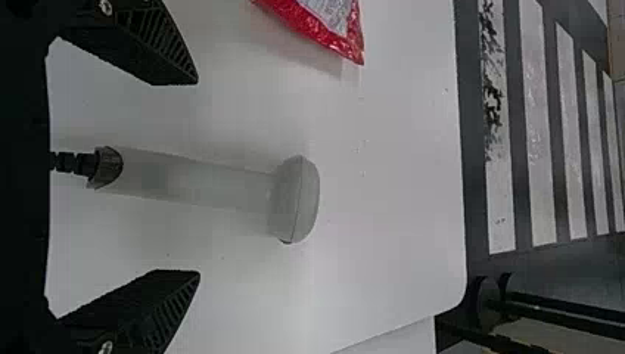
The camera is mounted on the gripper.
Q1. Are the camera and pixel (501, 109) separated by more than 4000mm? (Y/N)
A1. N

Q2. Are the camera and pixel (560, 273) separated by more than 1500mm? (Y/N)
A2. Y

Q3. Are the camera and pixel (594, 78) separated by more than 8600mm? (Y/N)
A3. N

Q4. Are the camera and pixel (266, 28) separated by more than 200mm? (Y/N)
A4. Y

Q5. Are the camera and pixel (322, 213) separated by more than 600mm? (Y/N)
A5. N

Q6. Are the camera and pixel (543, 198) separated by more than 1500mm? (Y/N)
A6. Y

